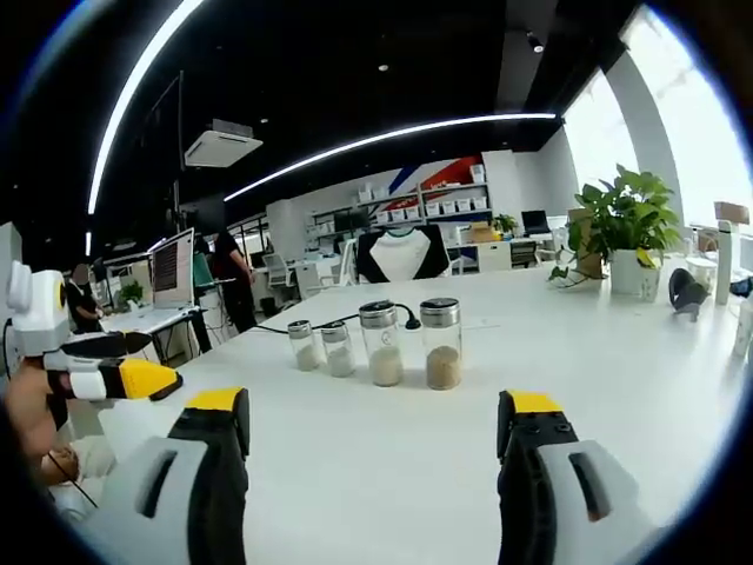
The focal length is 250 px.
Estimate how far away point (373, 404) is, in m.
0.315
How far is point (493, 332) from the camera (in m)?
0.460
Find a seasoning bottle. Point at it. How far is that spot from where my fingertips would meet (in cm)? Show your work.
Where the fingertips would meet: pixel (393, 383), depth ≈ 12.8 cm
Seasoning bottle: pixel (440, 312), depth ≈ 30.2 cm
Forward = object depth - fingertip depth = 30.2 - 12.8 = 17.4 cm
Right of the fingertips ≈ 7.3 cm
Down from the fingertips ≈ -1.7 cm
Total distance = √(forward² + right² + down²) = √(17.4² + 7.3² + (-1.7)²) = 18.9 cm
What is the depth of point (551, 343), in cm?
35.5
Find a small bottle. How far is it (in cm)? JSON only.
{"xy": [338, 347], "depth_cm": 39.3}
